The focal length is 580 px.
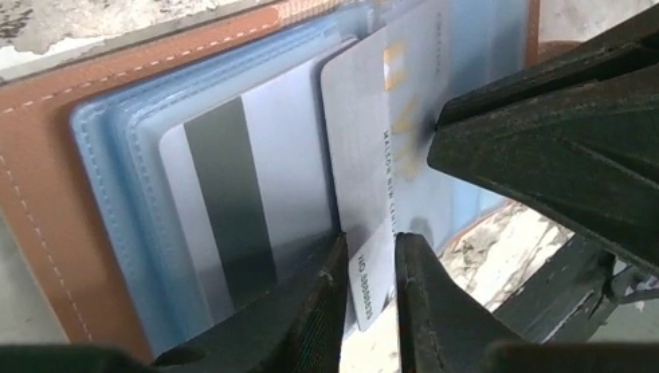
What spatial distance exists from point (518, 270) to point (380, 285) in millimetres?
120

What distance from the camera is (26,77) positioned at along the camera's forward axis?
98mm

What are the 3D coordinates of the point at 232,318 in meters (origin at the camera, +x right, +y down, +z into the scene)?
(-0.015, 0.020, 0.092)

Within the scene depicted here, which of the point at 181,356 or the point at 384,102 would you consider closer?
the point at 181,356

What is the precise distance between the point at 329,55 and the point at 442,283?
5.7cm

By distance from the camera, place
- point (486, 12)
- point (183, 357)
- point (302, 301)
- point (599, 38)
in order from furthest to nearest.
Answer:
point (486, 12) → point (599, 38) → point (302, 301) → point (183, 357)

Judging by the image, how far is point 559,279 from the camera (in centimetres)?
31.6

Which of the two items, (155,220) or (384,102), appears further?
(384,102)

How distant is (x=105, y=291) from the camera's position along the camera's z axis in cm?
11.8

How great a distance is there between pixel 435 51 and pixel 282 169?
57 millimetres

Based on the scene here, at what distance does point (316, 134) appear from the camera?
0.441 ft

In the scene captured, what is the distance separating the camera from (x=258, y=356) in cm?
7.4

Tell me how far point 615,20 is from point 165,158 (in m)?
0.209

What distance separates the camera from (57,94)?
9.8cm

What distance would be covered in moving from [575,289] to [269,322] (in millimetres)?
300

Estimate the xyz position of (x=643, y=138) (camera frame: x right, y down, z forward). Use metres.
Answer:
(0.076, -0.012, 0.133)

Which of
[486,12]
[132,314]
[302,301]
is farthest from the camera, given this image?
[486,12]

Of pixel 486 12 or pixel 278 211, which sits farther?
pixel 486 12

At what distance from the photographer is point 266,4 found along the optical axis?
0.403ft

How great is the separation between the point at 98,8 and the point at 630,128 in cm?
11.6

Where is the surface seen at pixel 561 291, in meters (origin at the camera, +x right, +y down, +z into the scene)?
(0.135, 0.061, 0.325)

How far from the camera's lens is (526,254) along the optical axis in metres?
0.269

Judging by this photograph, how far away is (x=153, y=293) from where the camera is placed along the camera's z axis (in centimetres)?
12.2
